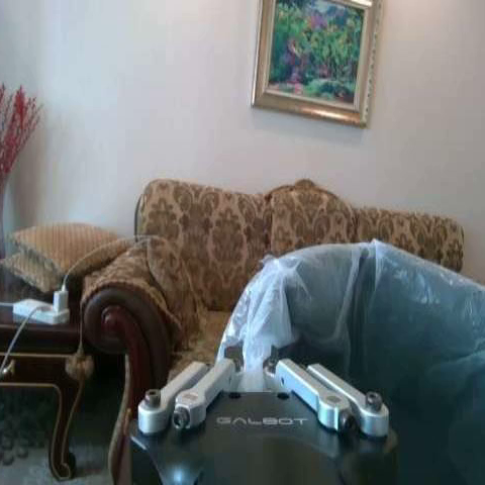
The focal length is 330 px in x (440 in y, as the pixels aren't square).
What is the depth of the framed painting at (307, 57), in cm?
218.8
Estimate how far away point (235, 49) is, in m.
2.01
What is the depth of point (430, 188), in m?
2.30
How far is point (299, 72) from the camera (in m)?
2.07
